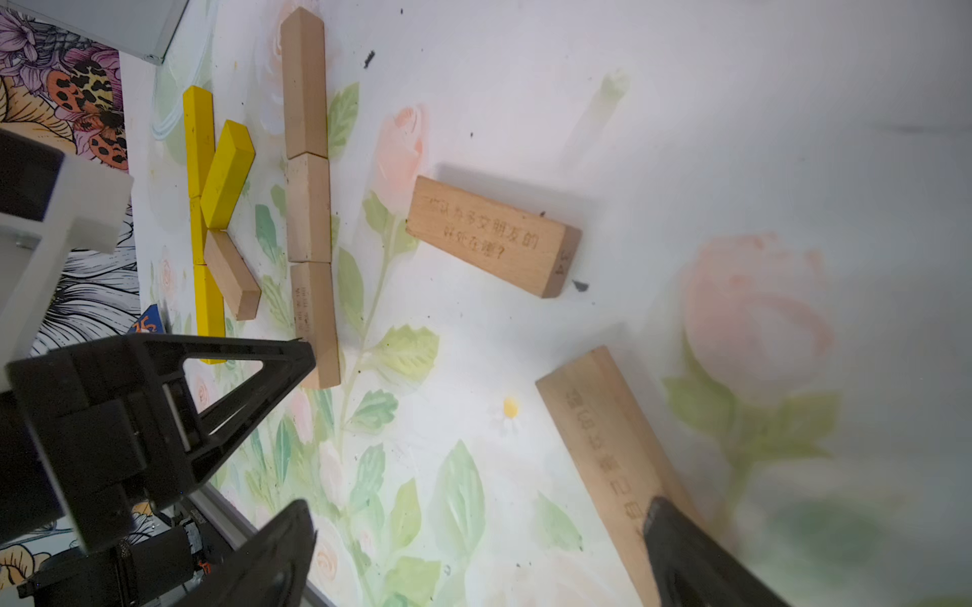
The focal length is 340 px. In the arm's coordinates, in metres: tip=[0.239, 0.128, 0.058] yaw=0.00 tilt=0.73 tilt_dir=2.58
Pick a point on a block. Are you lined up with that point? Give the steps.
Block: at (514, 243)
Spot straight below the gripper: (558, 442)
Error right in the image ≈ -0.013 m
Error up in the image ≈ 0.073 m
Image right, in the arm's axes = (cos(yaw), sin(yaw)) = (cos(0.00), sin(0.00)) = (1.000, 0.000)
Image up, in the arm's axes = (-sin(yaw), cos(yaw)) = (0.000, 1.000)
Move = error right × image right + error up × image up = -0.013 × (1.000, 0.000) + 0.073 × (0.000, 1.000) = (-0.013, 0.073) m
Goal = tip + move = (0.239, 0.128) + (-0.013, 0.073) = (0.226, 0.201) m
Length of the move = √((-0.013)² + 0.073²) = 0.074 m
Lined up (within 0.02 m)? 0.074 ≥ 0.02, so no
